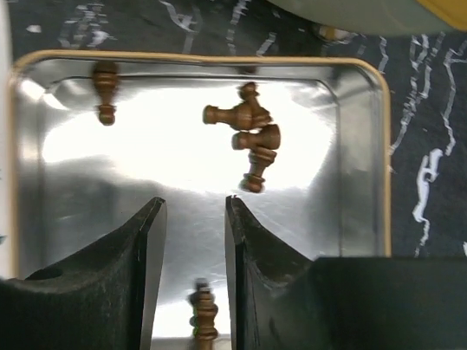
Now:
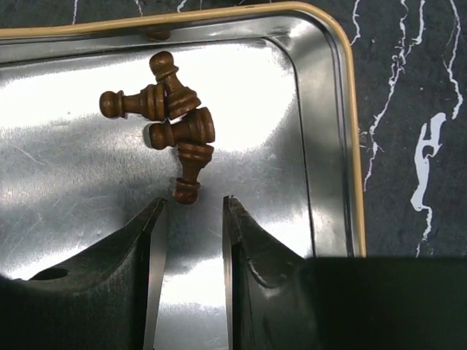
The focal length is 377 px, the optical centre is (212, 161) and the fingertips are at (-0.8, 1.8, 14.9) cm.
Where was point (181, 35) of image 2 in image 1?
[265, 72]
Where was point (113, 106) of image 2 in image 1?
[212, 115]
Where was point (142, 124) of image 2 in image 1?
[228, 132]
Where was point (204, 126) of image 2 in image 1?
[274, 137]
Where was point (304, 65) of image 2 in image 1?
[347, 103]
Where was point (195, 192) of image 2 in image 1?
[261, 185]
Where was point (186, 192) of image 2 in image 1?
[257, 184]
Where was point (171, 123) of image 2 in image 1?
[251, 132]
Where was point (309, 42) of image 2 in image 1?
[355, 86]
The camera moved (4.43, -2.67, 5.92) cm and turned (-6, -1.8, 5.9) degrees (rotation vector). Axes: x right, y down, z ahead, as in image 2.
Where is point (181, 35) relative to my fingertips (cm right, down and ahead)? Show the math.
Match in image 1: (265, 72)
Lens distortion: small
Without the rotation = (265, 72) rotated by (6, 1.8, -5.9) degrees = (267, 23)
Parallax in x = 267 - 181 = 86 px
Pixels from centre = 267 - 212 = 55 px
Depth = (focal length * move right - pixels from centre * move ahead) / parallax = (377 * 4.43 - 55 * 5.92) / 86 = (1670.11 - 325.6) / 86 = 1344.51 / 86 = 15.6 cm
Right of the camera = (x - centre x) * depth / focal length = (181 - 212) * 15.6 / 377 = -1.3 cm
Down from the camera = (y - centre y) * depth / focal length = (35 - 161) * 15.6 / 377 = -5.2 cm
Offset = (right, down, depth) - fingertips = (-1.3, -5.2, 15.6) - (-0.8, 1.8, 14.9) = (-0.5, -7.0, 0.7) cm
Between the fingers? no
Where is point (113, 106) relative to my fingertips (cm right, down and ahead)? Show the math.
Match in image 1: (212, 115)
Lens distortion: small
Without the rotation = (212, 115) rotated by (6, 1.8, -5.9) degrees = (217, 74)
Parallax in x = 217 - 113 = 104 px
Pixels from centre = 217 - 212 = 5 px
Depth = (focal length * move right - pixels from centre * move ahead) / parallax = (377 * 4.43 - 5 * 5.92) / 104 = (1670.11 - 29.6) / 104 = 1640.51 / 104 = 15.8 cm
Right of the camera = (x - centre x) * depth / focal length = (113 - 212) * 15.8 / 377 = -4.1 cm
Down from the camera = (y - centre y) * depth / focal length = (106 - 161) * 15.8 / 377 = -2.3 cm
Offset = (right, down, depth) - fingertips = (-4.1, -2.3, 15.8) - (-0.8, 1.8, 14.9) = (-3.3, -4.1, 0.9) cm
Between the fingers? no
